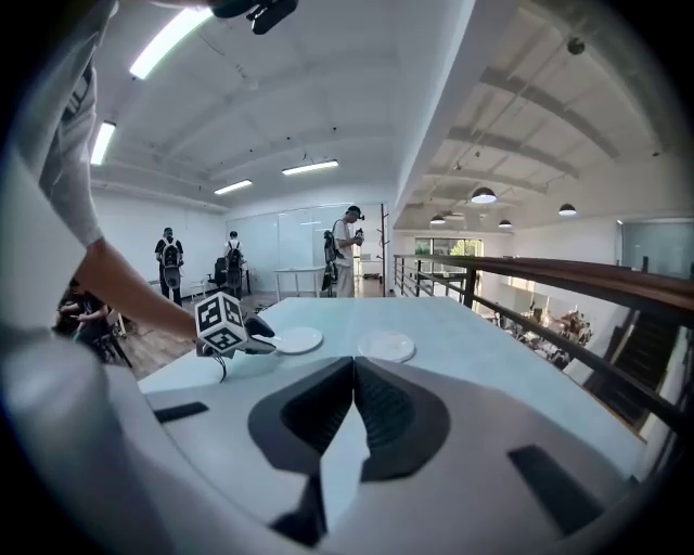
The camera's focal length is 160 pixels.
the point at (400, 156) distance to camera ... 259.9 cm
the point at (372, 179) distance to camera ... 384.6 cm
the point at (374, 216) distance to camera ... 436.9 cm
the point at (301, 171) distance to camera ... 400.9 cm
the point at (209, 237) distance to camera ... 421.1 cm
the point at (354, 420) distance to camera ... 21.4 cm
